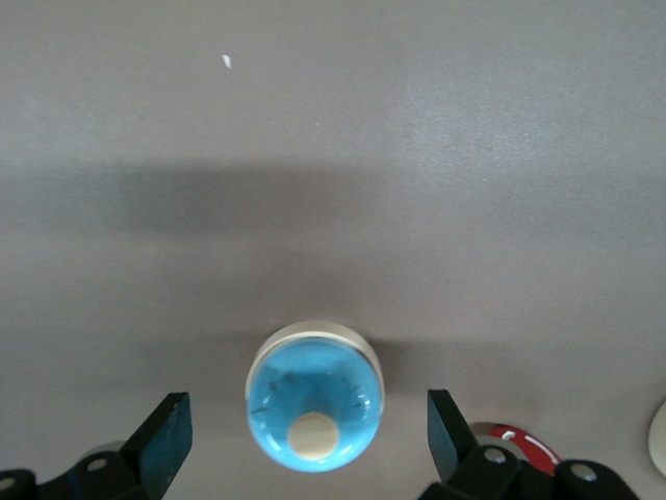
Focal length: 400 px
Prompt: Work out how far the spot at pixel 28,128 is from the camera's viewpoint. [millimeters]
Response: ~174 millimeters

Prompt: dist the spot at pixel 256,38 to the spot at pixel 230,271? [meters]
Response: ~0.101 meters

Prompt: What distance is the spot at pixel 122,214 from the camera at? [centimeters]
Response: ~18.1 centimeters

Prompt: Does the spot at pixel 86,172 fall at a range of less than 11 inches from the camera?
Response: Yes

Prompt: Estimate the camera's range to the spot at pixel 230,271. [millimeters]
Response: ~186 millimeters

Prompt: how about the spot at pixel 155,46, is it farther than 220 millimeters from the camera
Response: No

